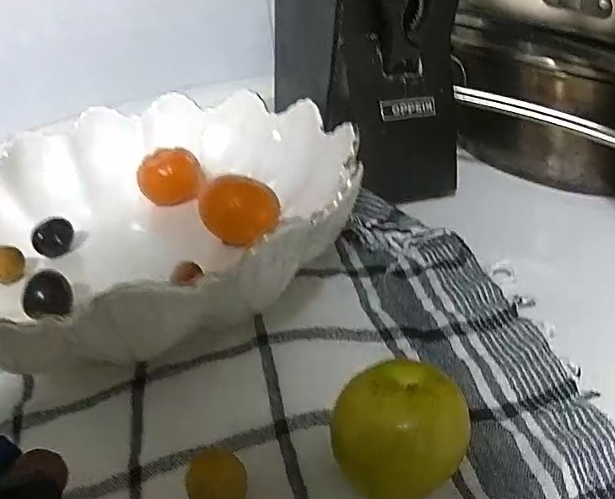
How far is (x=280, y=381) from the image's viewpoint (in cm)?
22.0

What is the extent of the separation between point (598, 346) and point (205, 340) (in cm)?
20.1

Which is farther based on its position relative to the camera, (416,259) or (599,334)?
(416,259)

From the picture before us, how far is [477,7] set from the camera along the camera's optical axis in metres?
0.386

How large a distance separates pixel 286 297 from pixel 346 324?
3.7cm

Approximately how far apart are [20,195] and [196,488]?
28.9cm

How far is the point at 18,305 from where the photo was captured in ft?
0.887

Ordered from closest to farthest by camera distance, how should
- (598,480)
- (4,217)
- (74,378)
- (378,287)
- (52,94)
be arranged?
(598,480) < (74,378) < (378,287) < (4,217) < (52,94)

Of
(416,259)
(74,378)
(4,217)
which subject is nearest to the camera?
(74,378)

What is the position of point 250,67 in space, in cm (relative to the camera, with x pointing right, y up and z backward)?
(-4.8, 17.5, -47.4)

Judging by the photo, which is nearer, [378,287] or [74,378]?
[74,378]

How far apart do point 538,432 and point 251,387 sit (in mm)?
124

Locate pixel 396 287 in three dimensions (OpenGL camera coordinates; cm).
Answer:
(4.7, -1.9, -27.6)

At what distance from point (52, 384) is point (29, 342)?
6.3 centimetres

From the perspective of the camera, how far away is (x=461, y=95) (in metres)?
0.365

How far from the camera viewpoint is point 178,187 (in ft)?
1.155

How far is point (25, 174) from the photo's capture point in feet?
1.162

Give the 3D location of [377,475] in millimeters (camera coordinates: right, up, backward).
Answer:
(24, -70, -152)

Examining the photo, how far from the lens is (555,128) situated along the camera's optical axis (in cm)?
37.3

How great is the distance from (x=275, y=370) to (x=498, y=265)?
152 mm

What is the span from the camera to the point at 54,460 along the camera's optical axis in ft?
0.448

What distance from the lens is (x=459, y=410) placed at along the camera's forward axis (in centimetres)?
15.5

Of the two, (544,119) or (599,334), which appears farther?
(544,119)
